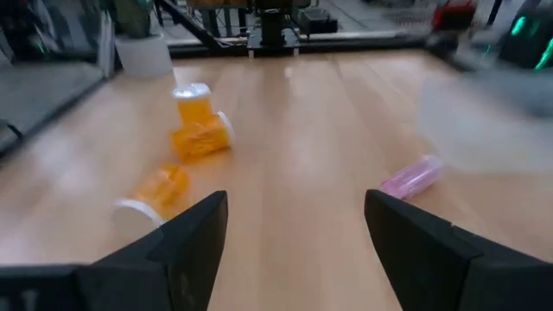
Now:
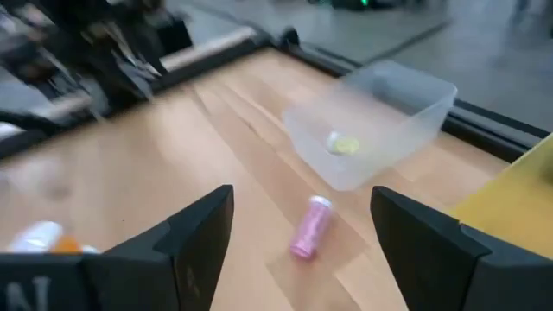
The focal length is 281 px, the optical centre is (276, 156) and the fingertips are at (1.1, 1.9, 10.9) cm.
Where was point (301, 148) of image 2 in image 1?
[420, 125]
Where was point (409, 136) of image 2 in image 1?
out of view
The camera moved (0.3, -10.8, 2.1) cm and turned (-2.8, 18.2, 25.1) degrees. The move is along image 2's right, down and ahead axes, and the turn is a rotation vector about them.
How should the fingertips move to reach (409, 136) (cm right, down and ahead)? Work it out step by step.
In image 1: out of view, so can't triangulate
Estimated depth ≈ 33.0 cm
Right of the camera = (x - centre x) * depth / focal length = (409 - 276) * 33.0 / 281 = 15.6 cm
Down from the camera = (y - centre y) * depth / focal length = (136 - 156) * 33.0 / 281 = -2.3 cm
Offset = (right, down, depth) - fingertips = (15.6, -2.3, 33.0) - (1.1, 1.9, 10.9) = (14.5, -4.2, 22.1) cm
If I closed now, would that point be between the fingertips? no
